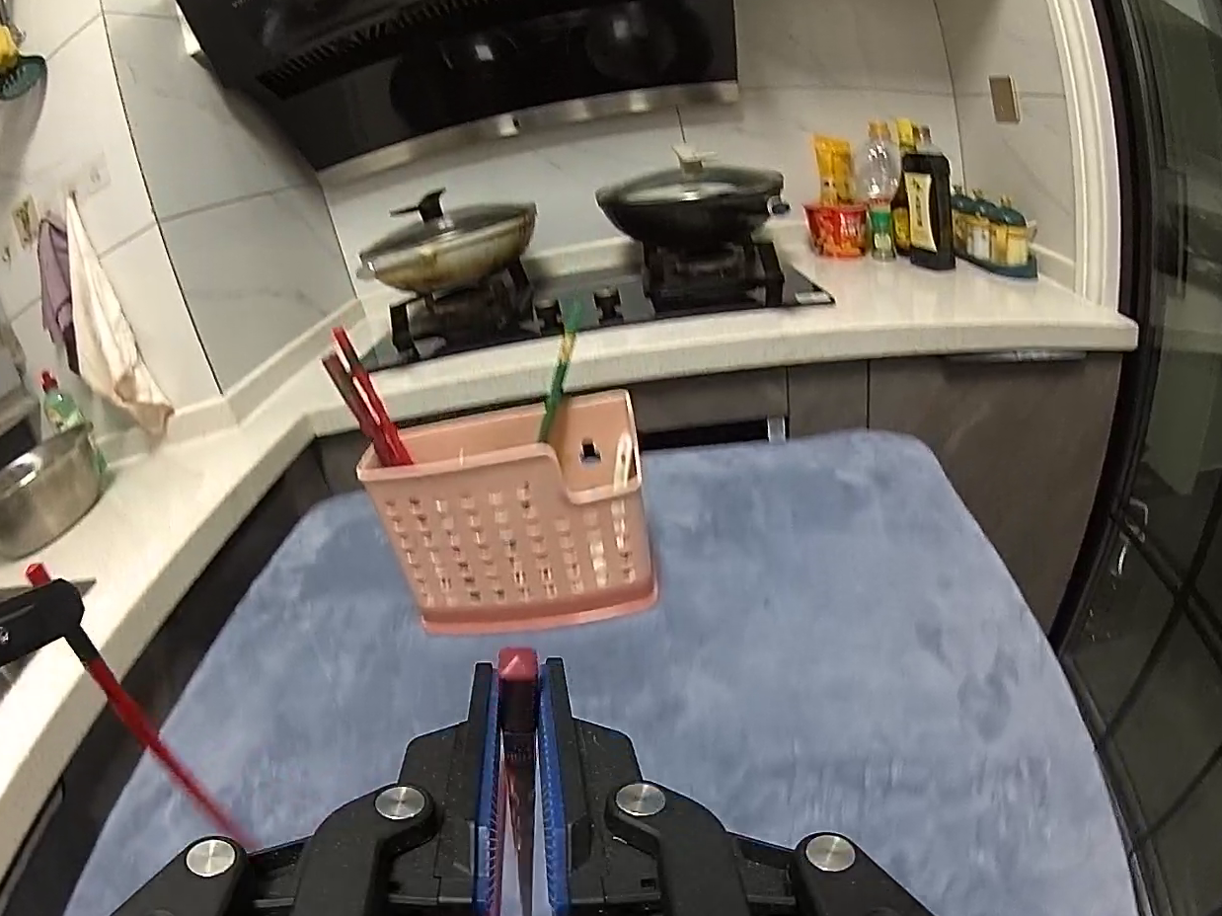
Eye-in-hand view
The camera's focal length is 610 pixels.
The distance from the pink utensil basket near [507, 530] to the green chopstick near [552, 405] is 0.090 metres.
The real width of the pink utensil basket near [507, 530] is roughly 0.179 metres.
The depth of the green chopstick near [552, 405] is 0.408 metres.
